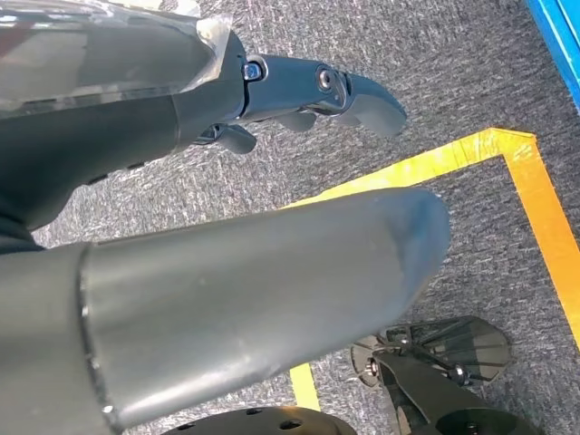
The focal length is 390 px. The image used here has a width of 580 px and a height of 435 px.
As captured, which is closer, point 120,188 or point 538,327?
point 538,327

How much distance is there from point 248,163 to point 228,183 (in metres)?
0.029

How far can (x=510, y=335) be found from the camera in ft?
0.886

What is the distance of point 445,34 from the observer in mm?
303

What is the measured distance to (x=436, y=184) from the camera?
300 millimetres

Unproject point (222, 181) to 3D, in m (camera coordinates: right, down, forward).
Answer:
(-0.067, -0.036, 0.394)

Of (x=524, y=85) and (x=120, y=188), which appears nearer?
(x=524, y=85)

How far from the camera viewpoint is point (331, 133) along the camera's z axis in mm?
343

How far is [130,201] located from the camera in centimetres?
45.0

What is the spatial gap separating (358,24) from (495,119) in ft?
0.471

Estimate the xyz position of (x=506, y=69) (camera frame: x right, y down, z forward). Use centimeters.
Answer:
(16.0, -11.0, 28.2)

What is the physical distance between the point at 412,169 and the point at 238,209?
0.550ft

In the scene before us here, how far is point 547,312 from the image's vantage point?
10.26 inches

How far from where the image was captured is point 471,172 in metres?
0.289

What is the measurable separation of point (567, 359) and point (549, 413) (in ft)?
0.131

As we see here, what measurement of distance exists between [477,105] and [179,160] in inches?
11.46

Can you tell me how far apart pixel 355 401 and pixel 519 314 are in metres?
0.145

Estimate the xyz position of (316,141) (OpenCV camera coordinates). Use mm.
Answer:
(24, -68, 349)

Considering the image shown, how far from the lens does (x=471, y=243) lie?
0.286m

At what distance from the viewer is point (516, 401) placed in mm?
266
